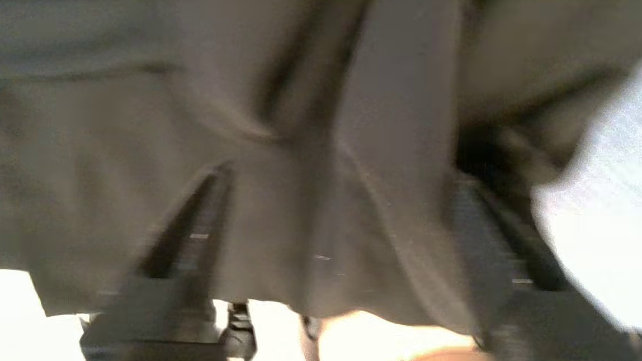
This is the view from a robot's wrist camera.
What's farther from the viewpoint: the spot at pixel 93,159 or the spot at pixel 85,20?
spot at pixel 93,159
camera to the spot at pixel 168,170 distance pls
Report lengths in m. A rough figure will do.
0.27
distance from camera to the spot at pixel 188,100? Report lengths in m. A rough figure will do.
0.25
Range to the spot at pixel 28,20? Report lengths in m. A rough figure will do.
0.24
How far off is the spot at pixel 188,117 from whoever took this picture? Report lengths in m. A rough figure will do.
0.26
